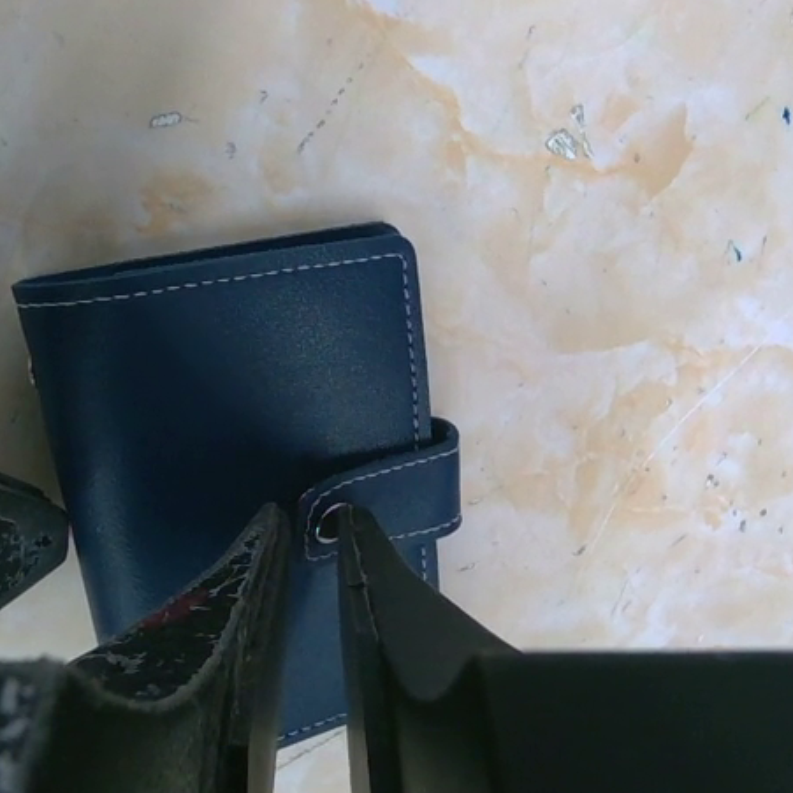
fingertips → the wallet at [227, 359] = 3.5 centimeters.
